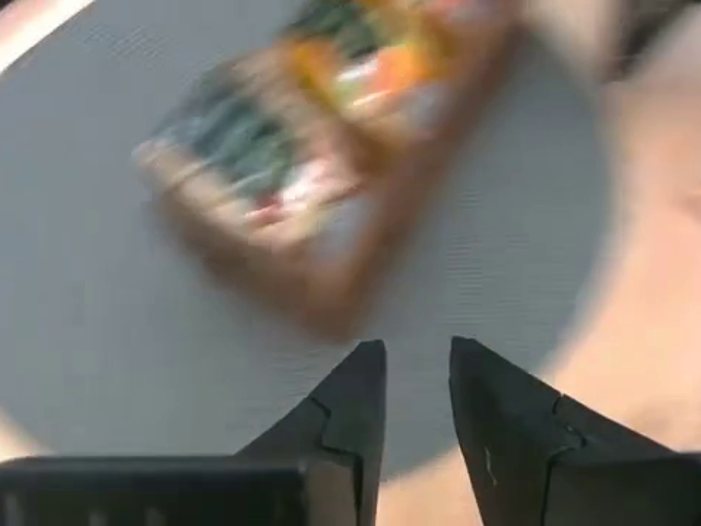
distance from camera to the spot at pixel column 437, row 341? Approximately 20.2 centimetres.
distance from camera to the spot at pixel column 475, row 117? Approximately 25.5 centimetres.
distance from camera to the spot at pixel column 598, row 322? Approximately 20.1 centimetres.
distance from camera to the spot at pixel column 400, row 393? Approximately 19.4 centimetres.
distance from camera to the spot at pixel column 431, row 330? Approximately 20.5 centimetres.
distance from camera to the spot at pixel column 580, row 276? Approximately 21.0 centimetres.
